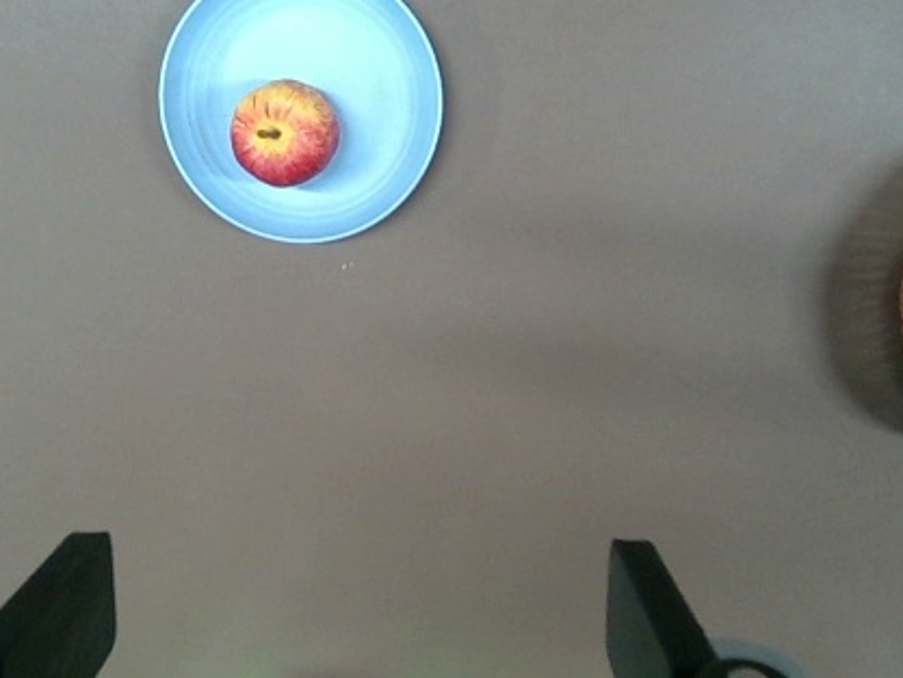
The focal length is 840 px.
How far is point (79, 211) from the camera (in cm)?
63.0
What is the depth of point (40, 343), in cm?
65.3
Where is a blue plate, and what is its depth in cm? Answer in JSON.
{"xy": [306, 18], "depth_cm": 59.3}
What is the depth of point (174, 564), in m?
0.698
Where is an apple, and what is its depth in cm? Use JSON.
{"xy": [286, 131], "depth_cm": 55.6}
